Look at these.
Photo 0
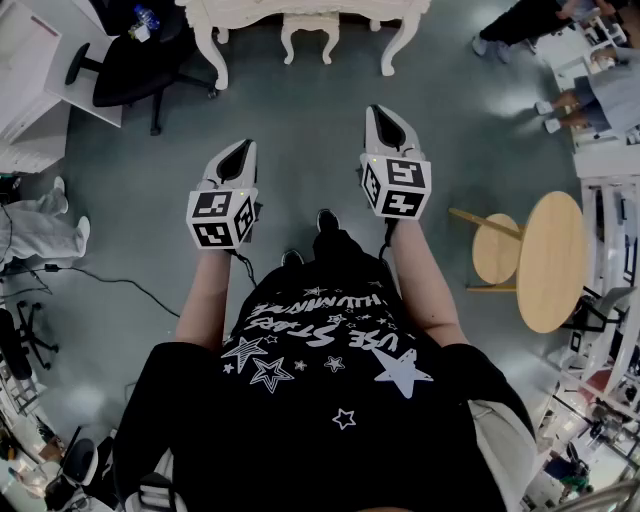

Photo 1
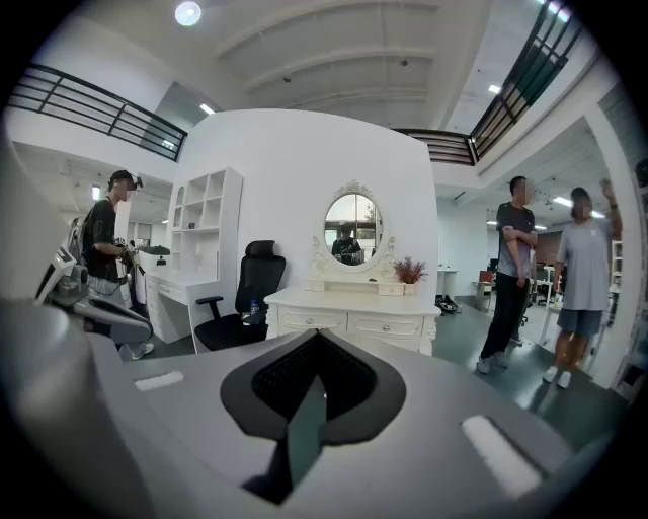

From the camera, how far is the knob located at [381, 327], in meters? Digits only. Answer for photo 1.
0.71
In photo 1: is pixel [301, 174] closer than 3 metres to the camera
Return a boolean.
true
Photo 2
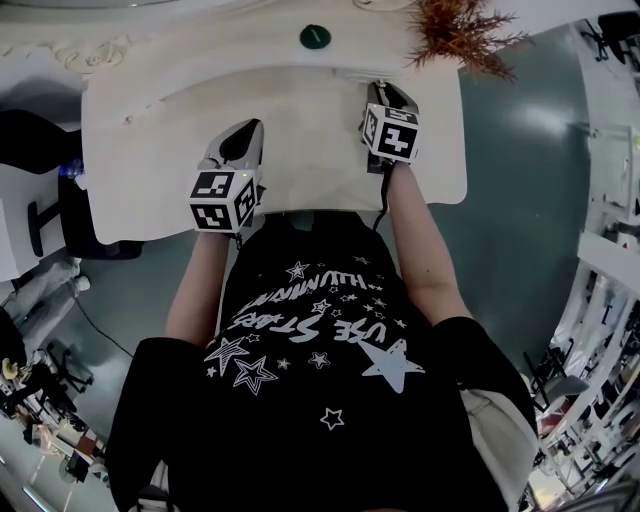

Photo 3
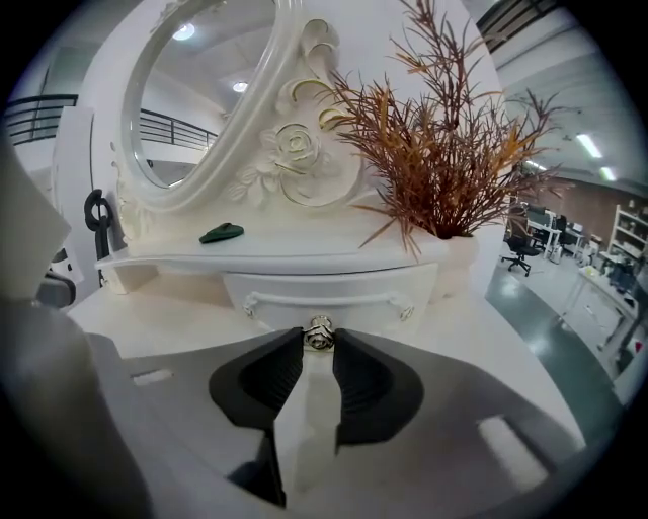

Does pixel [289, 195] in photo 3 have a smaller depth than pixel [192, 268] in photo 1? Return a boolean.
true
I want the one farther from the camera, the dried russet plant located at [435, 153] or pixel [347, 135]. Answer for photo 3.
pixel [347, 135]
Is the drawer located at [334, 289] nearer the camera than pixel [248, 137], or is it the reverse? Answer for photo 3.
drawer located at [334, 289]
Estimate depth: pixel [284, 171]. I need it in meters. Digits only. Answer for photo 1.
1.35
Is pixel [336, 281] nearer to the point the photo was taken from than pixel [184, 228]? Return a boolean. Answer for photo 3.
true
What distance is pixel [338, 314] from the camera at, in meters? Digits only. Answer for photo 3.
0.11
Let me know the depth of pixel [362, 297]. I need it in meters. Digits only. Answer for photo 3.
0.11
